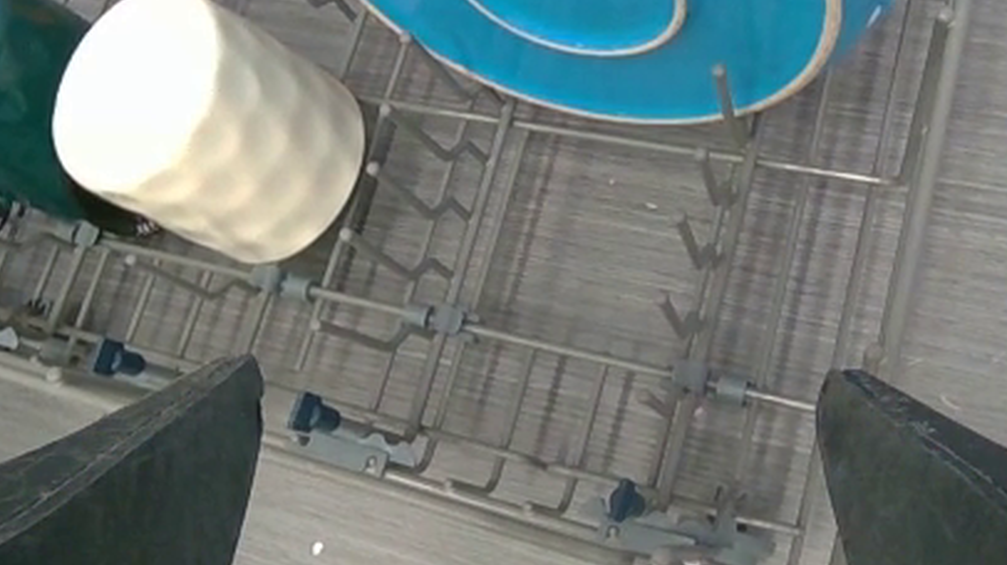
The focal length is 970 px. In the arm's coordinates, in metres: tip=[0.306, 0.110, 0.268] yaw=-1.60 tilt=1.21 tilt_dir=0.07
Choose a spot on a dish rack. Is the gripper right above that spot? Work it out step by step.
Dish rack: at (479, 323)
Going straight down, the gripper lands at: (691, 506)
Gap right in the image: about -0.080 m
Gap up in the image: about 0.072 m
Image right, in the arm's axes = (cos(yaw), sin(yaw)) = (cos(-1.60), sin(-1.60)) = (-0.029, -1.000)
Image up, in the arm's axes = (-sin(yaw), cos(yaw)) = (1.000, -0.029)
Move = gap right * image right + gap up * image up = -0.080 * (-0.029, -1.000) + 0.072 * (1.000, -0.029) = (0.074, 0.078) m
Goal = tip + move = (0.306, 0.110) + (0.074, 0.078) = (0.380, 0.188) m
Length of the move = sqrt(0.074^2 + 0.078^2) = 0.108 m
Lined up (within 0.02 m)? 0.108 >= 0.02, so no
